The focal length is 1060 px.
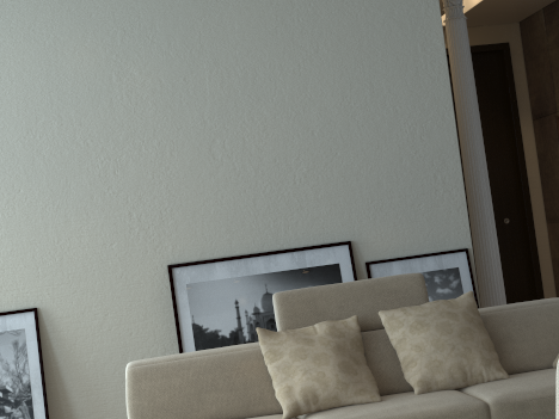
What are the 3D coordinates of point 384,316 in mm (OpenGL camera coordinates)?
(517, -531, -5214)

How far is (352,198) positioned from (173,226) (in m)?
1.17

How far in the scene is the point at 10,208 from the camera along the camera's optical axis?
655cm

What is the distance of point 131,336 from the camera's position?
21.7 feet

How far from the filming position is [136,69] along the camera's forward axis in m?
6.70

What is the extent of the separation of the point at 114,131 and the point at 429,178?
2.06m

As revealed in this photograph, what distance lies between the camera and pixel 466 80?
7.46 meters

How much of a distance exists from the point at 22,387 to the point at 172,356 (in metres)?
1.55

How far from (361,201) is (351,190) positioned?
0.31 feet

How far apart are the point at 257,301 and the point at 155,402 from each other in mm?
1773

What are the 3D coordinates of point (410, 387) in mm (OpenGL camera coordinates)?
(638, -867, -5139)

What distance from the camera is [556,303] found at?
17.9 ft

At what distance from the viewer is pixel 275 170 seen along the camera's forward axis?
680cm

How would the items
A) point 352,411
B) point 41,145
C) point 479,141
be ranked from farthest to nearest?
point 479,141
point 41,145
point 352,411

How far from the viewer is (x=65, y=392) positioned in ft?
21.5

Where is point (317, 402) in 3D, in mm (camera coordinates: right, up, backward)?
(174, -891, -4877)

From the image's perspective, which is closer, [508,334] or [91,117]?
[508,334]

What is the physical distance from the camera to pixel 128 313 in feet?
21.7

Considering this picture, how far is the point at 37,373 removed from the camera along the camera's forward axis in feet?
21.1

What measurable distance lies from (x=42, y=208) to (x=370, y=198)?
207cm

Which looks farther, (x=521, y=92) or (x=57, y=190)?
(x=521, y=92)

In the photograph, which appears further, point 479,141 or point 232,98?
point 479,141

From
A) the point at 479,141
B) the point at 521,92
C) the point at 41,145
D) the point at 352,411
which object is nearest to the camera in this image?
the point at 352,411
